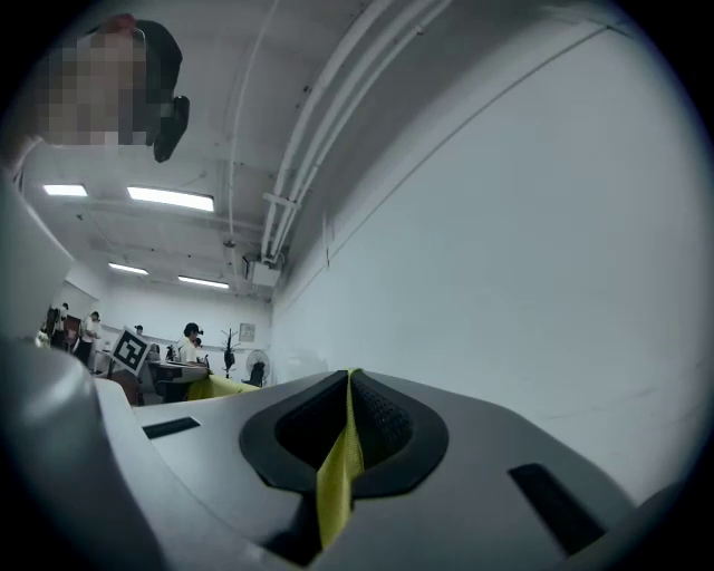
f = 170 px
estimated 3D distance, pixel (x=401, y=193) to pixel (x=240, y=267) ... 145.6 inches.
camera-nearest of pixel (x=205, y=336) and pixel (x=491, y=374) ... Pixel (x=491, y=374).
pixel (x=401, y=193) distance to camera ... 32.9 inches.
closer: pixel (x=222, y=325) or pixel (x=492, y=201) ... Pixel (x=492, y=201).
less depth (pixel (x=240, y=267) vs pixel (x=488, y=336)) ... Pixel (x=488, y=336).
